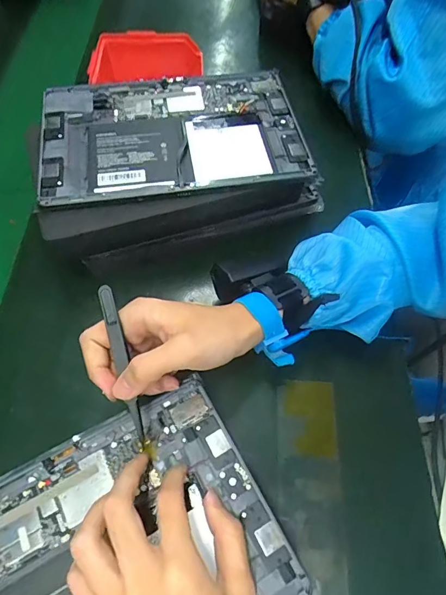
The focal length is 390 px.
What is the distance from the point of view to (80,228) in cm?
34.0

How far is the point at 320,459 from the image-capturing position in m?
0.323

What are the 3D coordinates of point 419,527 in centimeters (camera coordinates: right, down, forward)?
(15.2, 17.8, 30.0)

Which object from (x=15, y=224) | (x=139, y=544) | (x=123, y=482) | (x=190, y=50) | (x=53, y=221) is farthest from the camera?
(x=190, y=50)

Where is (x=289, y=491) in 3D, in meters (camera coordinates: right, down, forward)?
(0.052, 0.152, 0.305)

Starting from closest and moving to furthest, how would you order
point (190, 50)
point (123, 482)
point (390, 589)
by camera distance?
point (123, 482) < point (390, 589) < point (190, 50)

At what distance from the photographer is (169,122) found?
0.406 m

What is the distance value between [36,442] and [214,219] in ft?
0.833

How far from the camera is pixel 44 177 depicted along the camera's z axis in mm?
359

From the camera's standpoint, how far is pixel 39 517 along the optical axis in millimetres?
275

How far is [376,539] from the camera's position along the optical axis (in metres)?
0.296

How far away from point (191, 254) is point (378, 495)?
0.276 metres

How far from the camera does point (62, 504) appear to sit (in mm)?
278

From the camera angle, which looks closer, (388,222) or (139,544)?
(139,544)

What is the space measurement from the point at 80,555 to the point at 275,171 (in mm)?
335

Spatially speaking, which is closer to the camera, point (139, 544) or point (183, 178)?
point (139, 544)

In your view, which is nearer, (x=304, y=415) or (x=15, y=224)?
(x=304, y=415)

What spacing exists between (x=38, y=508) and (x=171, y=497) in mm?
111

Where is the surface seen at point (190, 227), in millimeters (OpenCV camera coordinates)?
(-32, -69, 386)

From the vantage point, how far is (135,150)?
38.0cm

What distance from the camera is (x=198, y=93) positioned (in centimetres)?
42.7

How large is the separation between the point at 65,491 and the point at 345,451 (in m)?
0.222

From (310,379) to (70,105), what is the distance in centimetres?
37.3
